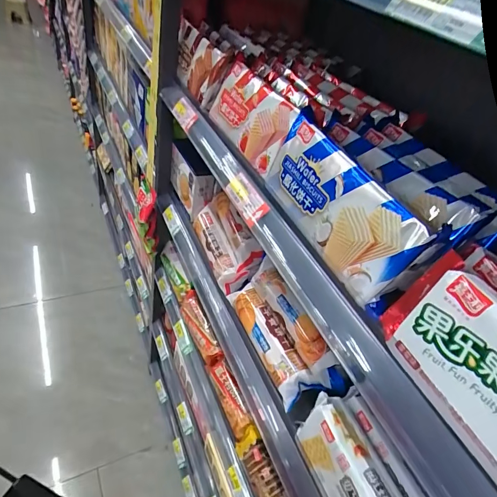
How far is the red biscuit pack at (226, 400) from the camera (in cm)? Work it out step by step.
Edge pixels: (215, 363), (244, 434)
Real span ~ 16.8 cm
Span in pixels = sqrt((244 - 215)**2 + (434 - 363)**2) = 77 px
Focal length ~ 370 px
Depth = focal length * real span / span in pixels = 370 * 16.8 / 77 = 80.7 cm
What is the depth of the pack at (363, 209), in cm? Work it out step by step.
Edge pixels: (292, 122), (432, 253)
Real span ~ 22.4 cm
Span in pixels = sqrt((432 - 292)**2 + (253 - 122)**2) = 192 px
Depth = focal length * real span / span in pixels = 370 * 22.4 / 192 = 43.2 cm
